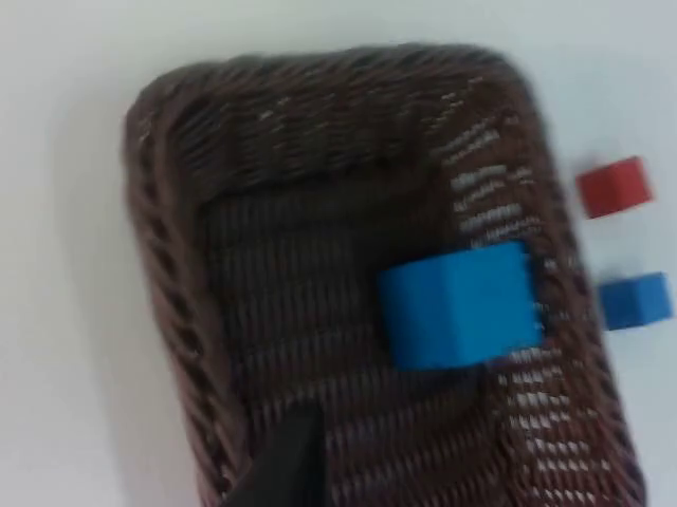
How far away does the basket at pixel [431, 145] sit from the point where this was shot? (Unit: meters) A rough figure will do.
Answer: 0.33
How long is the block at pixel [459, 308]? (Unit: meters) A rough figure will do.
Answer: 0.07
Which is farther away in this picture, the block at pixel [459, 308] or the small red cube at pixel [617, 187]?
Answer: small red cube
With the gripper opened to 0.08 m, will the block at pixel [459, 308] fit between the fingers?
Answer: Yes
